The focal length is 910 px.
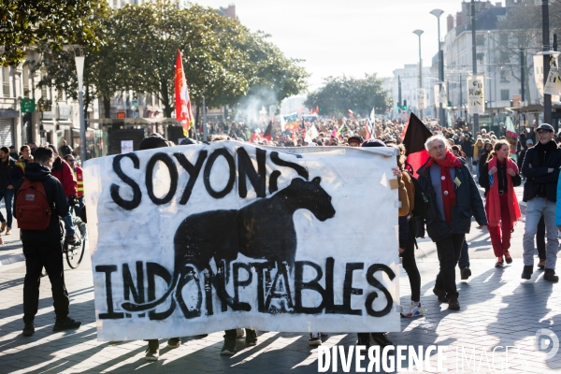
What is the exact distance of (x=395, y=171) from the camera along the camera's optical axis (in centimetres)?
698

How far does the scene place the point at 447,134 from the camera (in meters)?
29.1

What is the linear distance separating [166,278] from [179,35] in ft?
118

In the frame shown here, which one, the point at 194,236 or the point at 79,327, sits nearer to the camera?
the point at 194,236

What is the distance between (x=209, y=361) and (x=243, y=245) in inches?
39.8

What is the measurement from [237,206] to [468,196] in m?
3.13

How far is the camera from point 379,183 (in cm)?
693

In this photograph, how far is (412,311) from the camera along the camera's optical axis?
873cm

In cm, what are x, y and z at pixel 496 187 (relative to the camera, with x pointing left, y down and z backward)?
(-279, 1, -1173)

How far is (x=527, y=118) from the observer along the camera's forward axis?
49281 millimetres

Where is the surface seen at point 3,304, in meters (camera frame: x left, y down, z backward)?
(3.09, 1.31, -10.14)

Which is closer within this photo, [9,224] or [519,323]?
[519,323]

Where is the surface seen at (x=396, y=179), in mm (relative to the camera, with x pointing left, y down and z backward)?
(-892, -54, -6977)

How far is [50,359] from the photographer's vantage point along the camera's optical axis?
7.44m

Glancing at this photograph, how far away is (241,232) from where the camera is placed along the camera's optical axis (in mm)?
6914

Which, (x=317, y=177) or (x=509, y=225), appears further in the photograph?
(x=509, y=225)

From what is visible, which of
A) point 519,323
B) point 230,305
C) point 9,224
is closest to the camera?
point 230,305

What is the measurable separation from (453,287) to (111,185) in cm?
381

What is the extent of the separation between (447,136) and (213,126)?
149ft

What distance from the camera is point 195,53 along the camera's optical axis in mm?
41219

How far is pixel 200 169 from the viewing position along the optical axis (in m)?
6.94

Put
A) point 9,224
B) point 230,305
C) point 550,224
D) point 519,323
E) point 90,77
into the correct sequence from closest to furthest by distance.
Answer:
point 230,305 < point 519,323 < point 550,224 < point 9,224 < point 90,77

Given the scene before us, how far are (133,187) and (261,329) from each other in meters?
1.46
